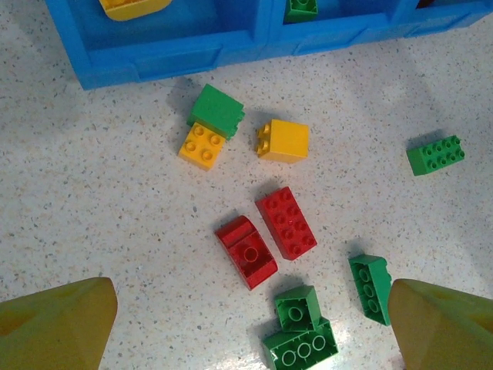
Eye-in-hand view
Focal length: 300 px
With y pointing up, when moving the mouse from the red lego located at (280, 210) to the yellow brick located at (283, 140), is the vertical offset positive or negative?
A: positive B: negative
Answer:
A
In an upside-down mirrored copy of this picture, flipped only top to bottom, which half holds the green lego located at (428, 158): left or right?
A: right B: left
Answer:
A
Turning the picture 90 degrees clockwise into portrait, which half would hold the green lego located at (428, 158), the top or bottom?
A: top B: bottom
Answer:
B
